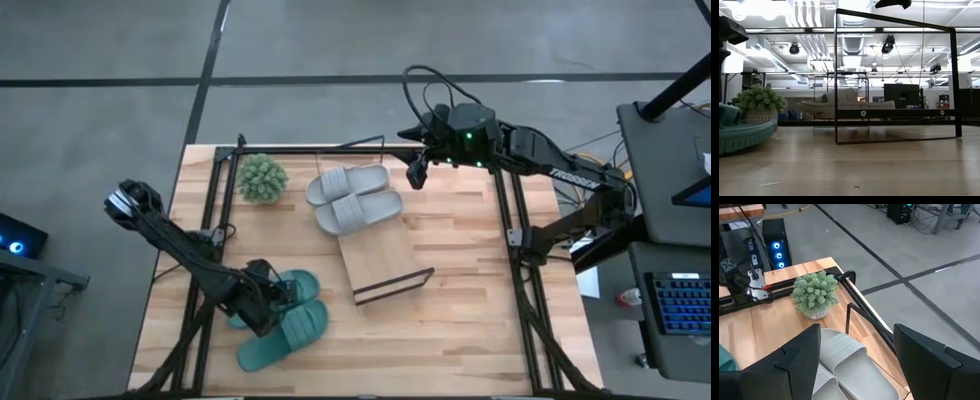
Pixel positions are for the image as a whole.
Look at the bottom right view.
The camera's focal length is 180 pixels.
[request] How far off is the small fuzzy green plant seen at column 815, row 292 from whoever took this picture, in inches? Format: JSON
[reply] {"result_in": 20.5}
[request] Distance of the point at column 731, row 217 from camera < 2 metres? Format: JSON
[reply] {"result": true}
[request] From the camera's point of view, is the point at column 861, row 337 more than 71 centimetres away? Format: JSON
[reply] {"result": false}
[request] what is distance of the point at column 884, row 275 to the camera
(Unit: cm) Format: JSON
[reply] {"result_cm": 228.4}
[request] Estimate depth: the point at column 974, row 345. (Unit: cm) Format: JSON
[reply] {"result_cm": 161.1}
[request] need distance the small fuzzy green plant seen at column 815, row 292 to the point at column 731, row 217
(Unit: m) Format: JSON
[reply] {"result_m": 1.224}
